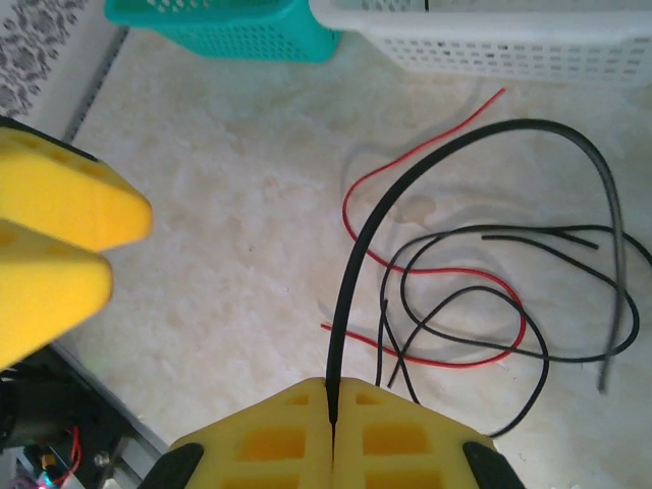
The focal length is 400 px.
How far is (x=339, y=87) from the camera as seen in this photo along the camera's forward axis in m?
0.39

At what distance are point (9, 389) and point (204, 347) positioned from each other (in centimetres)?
17.5

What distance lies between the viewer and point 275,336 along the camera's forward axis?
0.35m

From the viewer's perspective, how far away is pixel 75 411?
1.329 feet

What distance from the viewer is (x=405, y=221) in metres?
0.32

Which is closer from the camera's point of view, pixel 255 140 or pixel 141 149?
pixel 255 140

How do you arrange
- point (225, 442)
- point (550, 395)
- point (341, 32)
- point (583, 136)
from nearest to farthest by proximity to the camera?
point (225, 442)
point (550, 395)
point (583, 136)
point (341, 32)

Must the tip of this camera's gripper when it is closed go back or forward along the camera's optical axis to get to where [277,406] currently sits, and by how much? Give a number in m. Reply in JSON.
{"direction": "back", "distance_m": 0.017}

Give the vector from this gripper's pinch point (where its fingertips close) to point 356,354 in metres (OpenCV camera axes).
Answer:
(0.023, 0.047, 0.219)

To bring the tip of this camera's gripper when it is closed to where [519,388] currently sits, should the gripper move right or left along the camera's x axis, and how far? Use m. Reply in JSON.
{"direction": "right", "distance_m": 0.125}

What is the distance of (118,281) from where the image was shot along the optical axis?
1.482ft

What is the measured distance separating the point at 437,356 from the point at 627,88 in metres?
0.23

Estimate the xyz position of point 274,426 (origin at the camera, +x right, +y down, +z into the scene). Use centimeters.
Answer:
(-0.9, 3.1, 7.1)

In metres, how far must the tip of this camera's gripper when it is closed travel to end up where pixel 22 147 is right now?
0.14

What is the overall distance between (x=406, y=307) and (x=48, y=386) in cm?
35.8

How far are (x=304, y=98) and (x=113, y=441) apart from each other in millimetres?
386

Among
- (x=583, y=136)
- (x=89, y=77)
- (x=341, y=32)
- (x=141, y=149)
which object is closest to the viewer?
(x=583, y=136)

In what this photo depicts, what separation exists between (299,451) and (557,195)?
0.916ft

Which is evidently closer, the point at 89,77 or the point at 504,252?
the point at 504,252

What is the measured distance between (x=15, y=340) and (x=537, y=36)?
0.25m

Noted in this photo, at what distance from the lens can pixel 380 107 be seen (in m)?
0.36

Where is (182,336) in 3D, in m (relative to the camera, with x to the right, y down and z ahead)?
(-0.140, 0.086, 0.391)

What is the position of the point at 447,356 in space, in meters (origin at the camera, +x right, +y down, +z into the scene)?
(0.086, 0.076, 0.284)

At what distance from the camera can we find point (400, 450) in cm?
7.2

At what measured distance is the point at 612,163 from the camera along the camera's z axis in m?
0.27

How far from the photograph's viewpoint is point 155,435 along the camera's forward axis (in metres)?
0.37

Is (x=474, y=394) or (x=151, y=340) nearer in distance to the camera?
(x=474, y=394)
